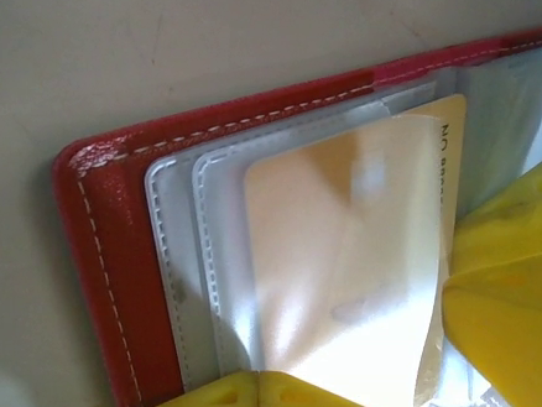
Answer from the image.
the spot at pixel (139, 147) depth from viewpoint:
68 mm.
camera-to-spot at pixel (437, 61) distance:
101 mm.
the spot at pixel (167, 405) z-depth:
76 mm.
